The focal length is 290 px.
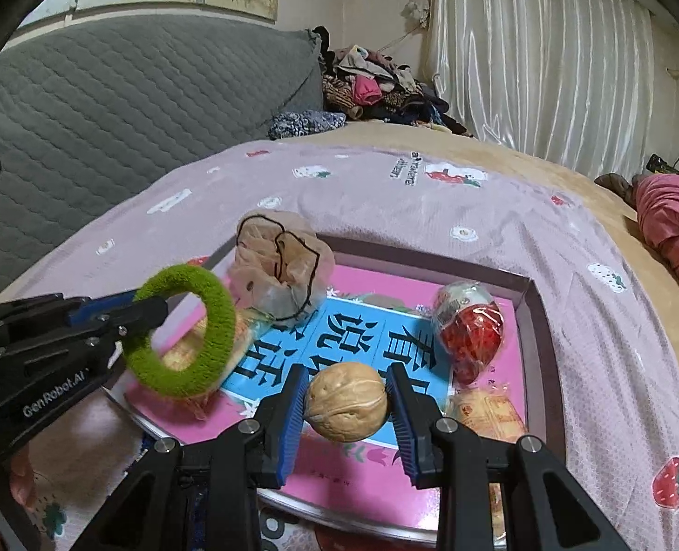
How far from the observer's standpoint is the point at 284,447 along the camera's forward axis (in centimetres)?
6.7

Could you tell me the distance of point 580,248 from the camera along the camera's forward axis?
32.1 centimetres

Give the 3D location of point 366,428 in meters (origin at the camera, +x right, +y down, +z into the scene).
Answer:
(0.009, 0.054, 0.092)

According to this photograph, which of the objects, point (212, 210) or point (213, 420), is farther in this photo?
point (212, 210)

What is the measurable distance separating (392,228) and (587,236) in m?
0.373

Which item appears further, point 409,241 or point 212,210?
point 212,210

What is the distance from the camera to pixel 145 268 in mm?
286

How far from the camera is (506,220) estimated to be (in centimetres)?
36.2

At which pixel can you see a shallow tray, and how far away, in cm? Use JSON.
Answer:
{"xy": [538, 325], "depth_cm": 19.3}

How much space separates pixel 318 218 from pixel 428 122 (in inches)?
60.27

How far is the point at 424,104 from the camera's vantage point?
1428 millimetres

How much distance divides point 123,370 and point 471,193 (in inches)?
21.05

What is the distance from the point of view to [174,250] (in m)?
0.315

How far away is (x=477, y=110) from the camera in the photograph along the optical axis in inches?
67.95

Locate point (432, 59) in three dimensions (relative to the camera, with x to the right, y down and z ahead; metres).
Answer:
(0.710, -1.736, 1.704)

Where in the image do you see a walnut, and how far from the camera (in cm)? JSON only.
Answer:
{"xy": [345, 400], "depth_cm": 9.2}

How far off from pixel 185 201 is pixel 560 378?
54.2 cm

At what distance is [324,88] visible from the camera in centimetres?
138.1

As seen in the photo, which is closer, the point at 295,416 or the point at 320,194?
the point at 295,416
